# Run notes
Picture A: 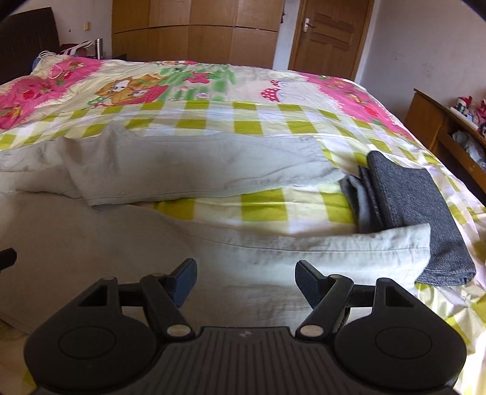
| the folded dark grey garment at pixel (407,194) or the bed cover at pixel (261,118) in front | the folded dark grey garment |
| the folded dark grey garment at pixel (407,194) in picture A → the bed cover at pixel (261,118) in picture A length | 33.8 centimetres |
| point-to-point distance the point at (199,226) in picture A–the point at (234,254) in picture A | 5.3 centimetres |
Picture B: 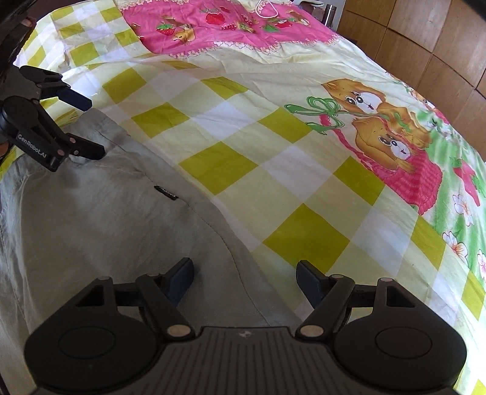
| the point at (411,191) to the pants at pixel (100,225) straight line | 34.0 centimetres |
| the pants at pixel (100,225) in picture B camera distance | 14.0 centimetres |
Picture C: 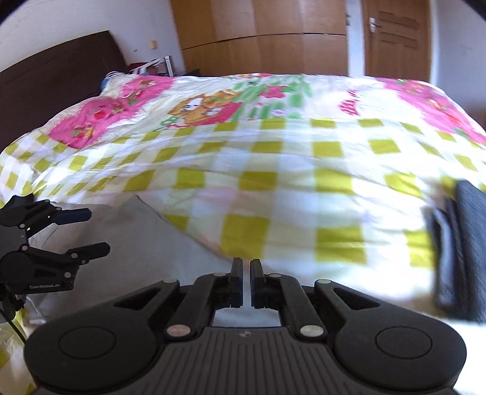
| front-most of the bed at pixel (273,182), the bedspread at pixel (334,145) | the bed |
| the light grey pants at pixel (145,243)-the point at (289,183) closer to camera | the light grey pants at pixel (145,243) |
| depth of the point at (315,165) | 35.1 centimetres |
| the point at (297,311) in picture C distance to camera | 6.6 centimetres |
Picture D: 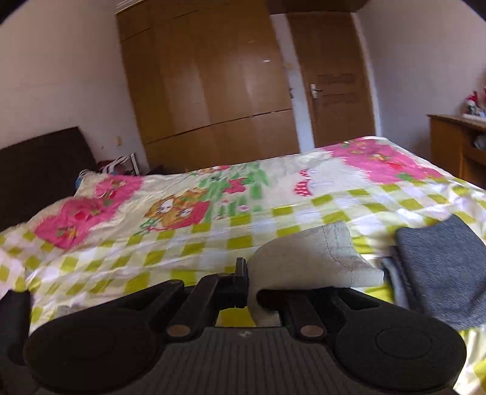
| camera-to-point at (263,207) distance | 65.7 centimetres |
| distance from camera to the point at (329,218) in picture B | 19.6 centimetres |
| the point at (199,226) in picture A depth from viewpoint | 25.2 centimetres |
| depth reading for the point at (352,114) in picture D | 258.8 centimetres |
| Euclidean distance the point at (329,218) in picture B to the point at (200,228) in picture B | 11.6 centimetres |
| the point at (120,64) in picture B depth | 28.3 centimetres |
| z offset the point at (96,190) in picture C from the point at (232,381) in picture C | 36.8 centimetres |
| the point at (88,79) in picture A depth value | 72.3 centimetres |
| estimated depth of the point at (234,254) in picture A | 23.2 centimetres |
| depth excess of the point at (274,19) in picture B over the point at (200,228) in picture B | 48.7 centimetres |
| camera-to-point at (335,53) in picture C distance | 163.9 centimetres |
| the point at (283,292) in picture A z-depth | 21.0 centimetres |
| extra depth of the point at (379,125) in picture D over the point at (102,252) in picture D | 197.2 centimetres |
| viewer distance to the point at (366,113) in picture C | 47.8 centimetres |
